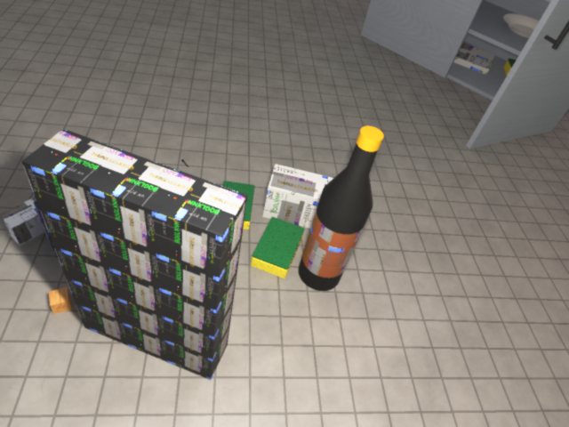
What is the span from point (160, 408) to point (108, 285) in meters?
0.19

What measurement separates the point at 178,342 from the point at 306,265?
0.24 metres

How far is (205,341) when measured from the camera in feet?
1.67

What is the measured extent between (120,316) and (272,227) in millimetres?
305

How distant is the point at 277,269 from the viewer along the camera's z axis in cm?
70.8

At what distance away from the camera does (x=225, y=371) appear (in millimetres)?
598

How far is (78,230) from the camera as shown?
1.416ft

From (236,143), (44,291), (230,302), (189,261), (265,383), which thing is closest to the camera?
(189,261)

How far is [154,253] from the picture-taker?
0.41m

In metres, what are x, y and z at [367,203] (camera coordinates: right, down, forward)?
(0.115, -0.014, 0.585)

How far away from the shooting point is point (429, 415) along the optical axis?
60.2 cm

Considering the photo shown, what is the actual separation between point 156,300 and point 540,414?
583 millimetres

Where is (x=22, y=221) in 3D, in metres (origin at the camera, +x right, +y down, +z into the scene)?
(-0.411, 0.012, 0.663)

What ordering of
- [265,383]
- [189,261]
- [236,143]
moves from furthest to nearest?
[236,143] > [265,383] > [189,261]

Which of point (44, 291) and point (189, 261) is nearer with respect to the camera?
point (189, 261)

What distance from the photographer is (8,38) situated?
1093 millimetres

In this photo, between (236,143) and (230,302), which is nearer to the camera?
(230,302)

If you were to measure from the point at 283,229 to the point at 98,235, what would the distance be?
378 mm

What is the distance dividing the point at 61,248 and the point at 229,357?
279mm

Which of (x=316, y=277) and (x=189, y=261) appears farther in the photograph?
(x=316, y=277)

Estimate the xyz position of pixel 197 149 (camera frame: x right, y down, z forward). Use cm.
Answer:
(-18.8, -14.0, 91.6)

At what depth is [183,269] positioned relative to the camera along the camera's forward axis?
41.7 centimetres

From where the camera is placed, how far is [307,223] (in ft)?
2.63
